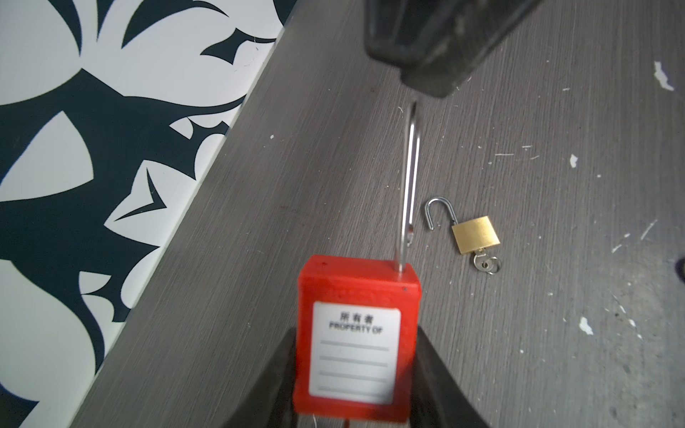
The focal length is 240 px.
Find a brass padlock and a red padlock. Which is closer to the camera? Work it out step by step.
Brass padlock: pixel (476, 235), depth ≈ 22.7 cm
Red padlock: pixel (355, 334), depth ≈ 7.5 cm
Comparison: 7.5 < 22.7
Answer: red padlock
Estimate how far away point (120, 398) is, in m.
0.317
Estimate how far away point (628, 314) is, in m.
0.180
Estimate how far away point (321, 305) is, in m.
0.075
